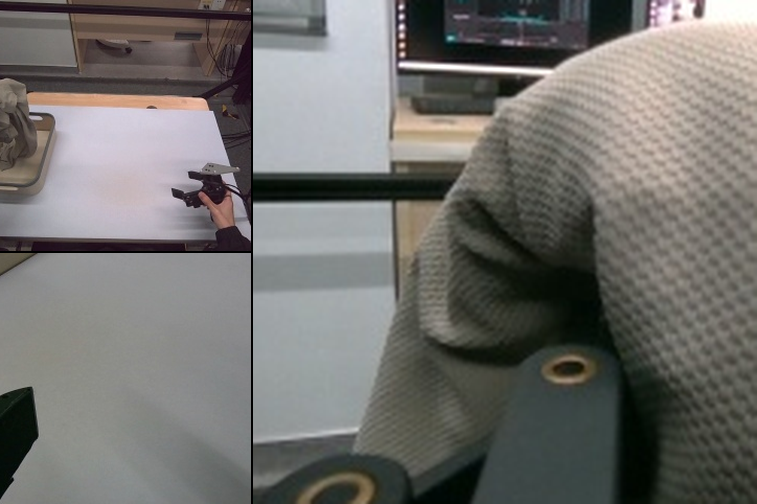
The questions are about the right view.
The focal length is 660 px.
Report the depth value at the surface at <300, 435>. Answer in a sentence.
The camera is 154.6 centimeters from the surface at <300, 435>.
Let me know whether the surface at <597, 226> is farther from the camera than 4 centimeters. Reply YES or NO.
YES
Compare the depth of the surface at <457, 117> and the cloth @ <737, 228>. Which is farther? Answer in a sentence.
That would be the surface at <457, 117>.
